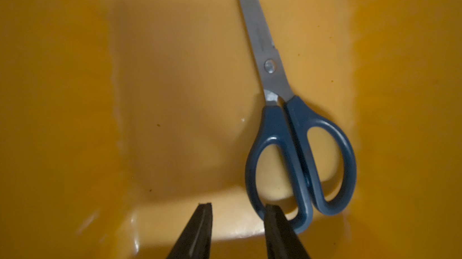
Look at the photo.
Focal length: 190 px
Query: the scissors seen at 288,120 less than 9.9cm from the end effector fingertips
[A] No
[B] Yes
Result: B
